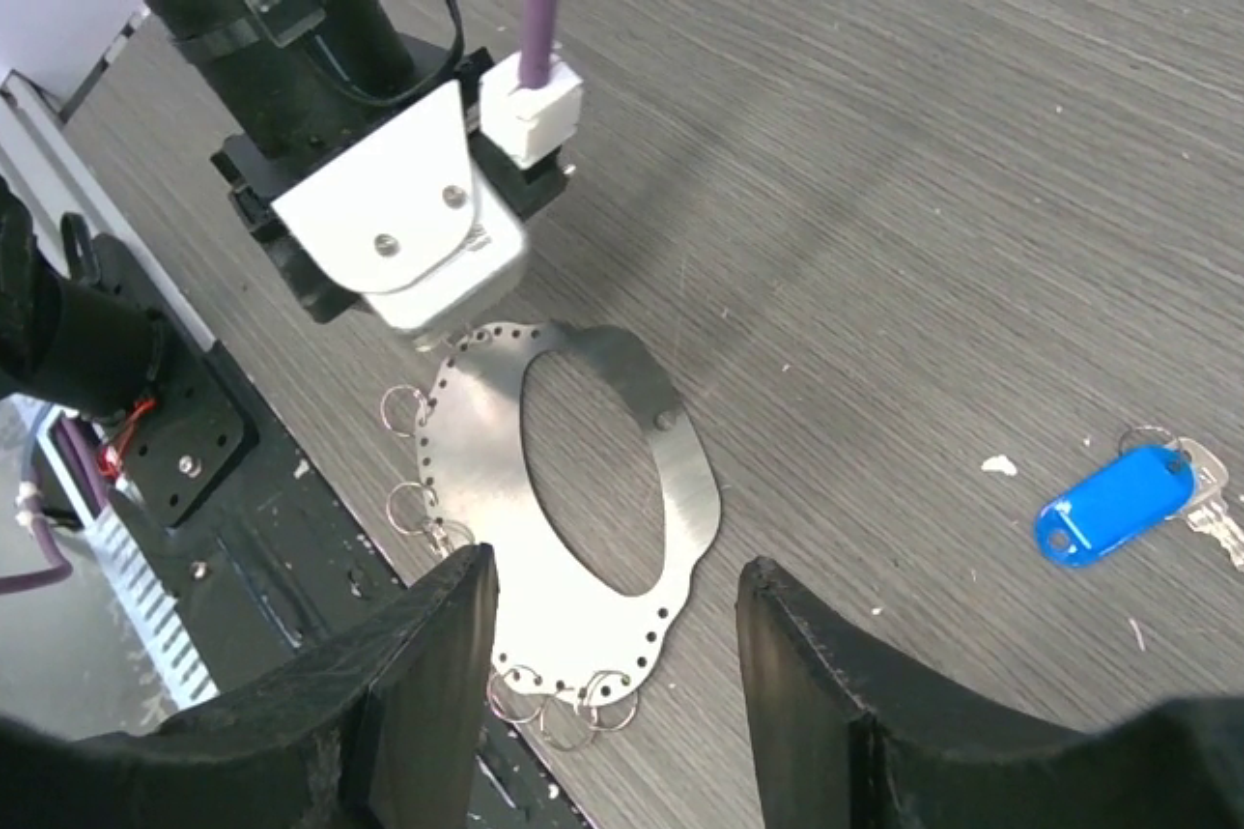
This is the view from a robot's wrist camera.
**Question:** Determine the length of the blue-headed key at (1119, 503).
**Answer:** 5.0cm

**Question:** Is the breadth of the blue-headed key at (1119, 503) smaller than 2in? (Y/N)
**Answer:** Y

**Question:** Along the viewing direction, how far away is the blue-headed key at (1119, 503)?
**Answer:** 25.5cm

